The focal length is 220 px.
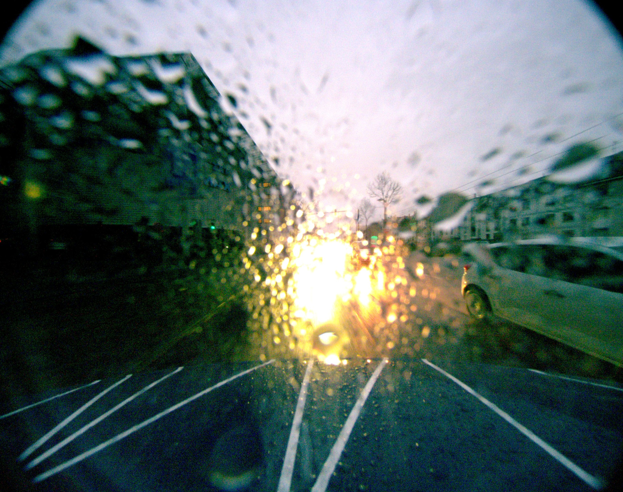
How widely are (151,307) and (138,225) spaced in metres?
26.4

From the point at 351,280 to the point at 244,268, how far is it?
800cm

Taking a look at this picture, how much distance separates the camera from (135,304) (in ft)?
18.1

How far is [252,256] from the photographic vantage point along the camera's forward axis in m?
25.6

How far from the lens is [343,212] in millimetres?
30181

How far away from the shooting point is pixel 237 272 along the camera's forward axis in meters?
12.5

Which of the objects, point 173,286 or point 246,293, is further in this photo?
point 173,286

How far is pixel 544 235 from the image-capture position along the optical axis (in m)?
39.3

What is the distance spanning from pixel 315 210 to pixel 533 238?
143 ft

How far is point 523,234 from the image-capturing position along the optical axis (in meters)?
43.7

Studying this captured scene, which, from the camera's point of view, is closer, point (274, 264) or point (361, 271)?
point (361, 271)

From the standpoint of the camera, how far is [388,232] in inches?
971

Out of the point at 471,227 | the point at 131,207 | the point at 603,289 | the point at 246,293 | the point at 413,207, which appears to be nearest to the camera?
the point at 603,289

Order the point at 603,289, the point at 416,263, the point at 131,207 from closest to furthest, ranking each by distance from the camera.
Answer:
the point at 603,289 < the point at 416,263 < the point at 131,207

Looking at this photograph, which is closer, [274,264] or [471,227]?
[274,264]

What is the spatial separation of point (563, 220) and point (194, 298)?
178 ft

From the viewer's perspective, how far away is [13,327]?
382 cm

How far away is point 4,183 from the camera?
30793 millimetres

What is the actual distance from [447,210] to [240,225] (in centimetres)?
6741

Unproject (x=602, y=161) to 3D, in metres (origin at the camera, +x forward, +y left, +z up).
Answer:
(34.41, -45.65, 13.71)

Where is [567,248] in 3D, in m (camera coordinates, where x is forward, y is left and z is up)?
(27.67, -32.16, 0.05)

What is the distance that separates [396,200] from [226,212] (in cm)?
2467

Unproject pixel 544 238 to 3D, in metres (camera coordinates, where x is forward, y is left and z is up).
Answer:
(39.32, -41.66, 1.80)
